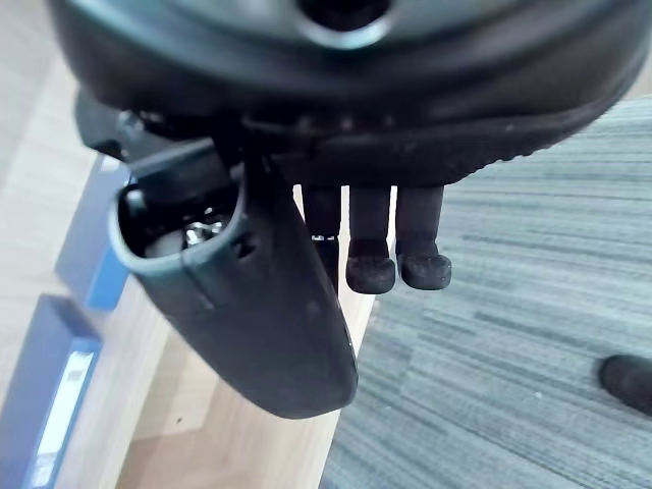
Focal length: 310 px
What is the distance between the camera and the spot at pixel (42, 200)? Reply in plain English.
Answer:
The distance between the lens and the spot at pixel (42, 200) is 20.3in.
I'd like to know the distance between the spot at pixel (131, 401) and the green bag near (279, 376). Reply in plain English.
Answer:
This image doesn't seem to have a green bag in it.
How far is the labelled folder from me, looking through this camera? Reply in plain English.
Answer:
From the lens, the labelled folder is about 15.5in away.
